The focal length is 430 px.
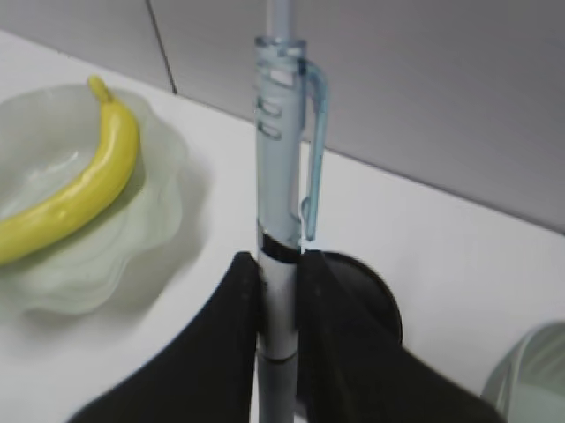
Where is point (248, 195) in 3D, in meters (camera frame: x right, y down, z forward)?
(-0.032, 0.000, 0.384)

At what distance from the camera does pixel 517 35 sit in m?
0.26

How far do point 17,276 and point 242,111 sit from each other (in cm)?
24.5

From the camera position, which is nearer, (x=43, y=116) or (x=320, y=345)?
(x=320, y=345)

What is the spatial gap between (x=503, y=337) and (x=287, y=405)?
248 mm

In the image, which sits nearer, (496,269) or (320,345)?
(320,345)

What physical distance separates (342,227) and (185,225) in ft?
0.44

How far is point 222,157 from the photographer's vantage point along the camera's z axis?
409mm

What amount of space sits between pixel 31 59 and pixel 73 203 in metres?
0.26

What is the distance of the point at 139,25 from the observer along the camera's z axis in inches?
16.60

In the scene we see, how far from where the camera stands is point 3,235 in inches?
12.96

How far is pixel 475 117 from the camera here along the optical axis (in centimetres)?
31.6

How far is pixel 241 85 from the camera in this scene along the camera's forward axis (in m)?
0.41

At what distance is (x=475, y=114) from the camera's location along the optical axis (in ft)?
1.03

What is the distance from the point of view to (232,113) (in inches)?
17.57

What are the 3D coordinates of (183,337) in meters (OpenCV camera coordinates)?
(-0.018, 0.025, 0.077)

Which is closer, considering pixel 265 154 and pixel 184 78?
pixel 265 154

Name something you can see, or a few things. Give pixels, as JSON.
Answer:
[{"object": "clear-barrelled pen", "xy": [280, 202]}]
